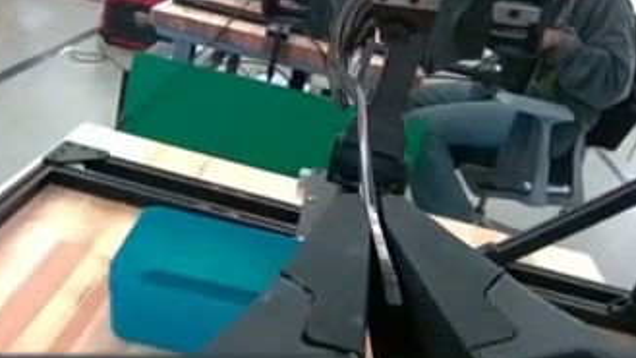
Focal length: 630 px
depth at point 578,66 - 1868mm
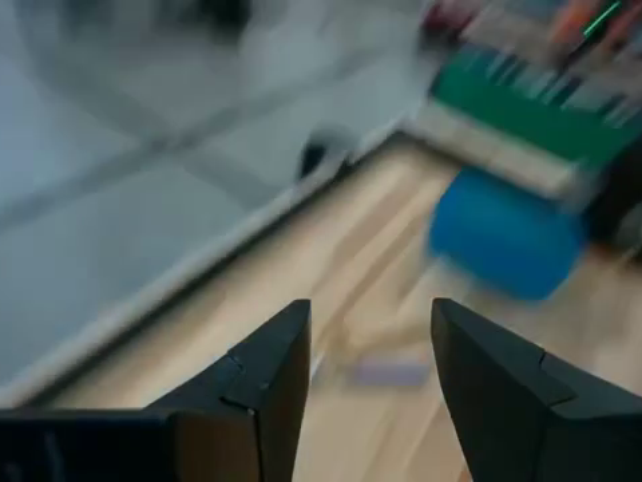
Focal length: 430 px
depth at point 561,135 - 1505mm
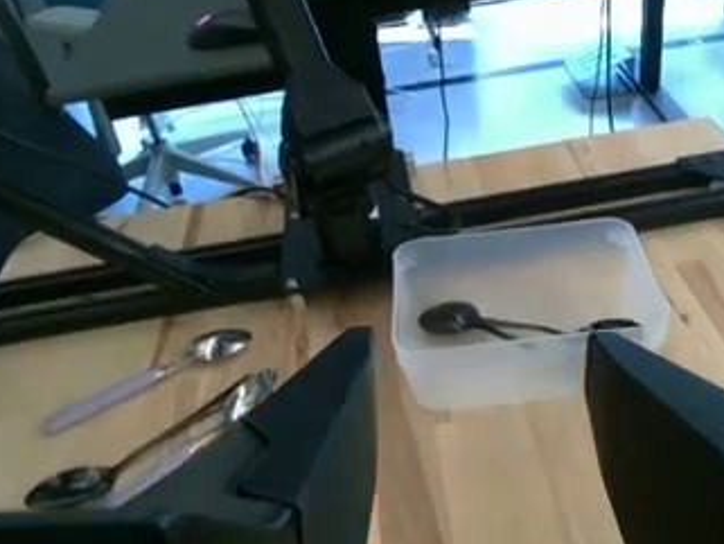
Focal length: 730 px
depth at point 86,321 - 673mm
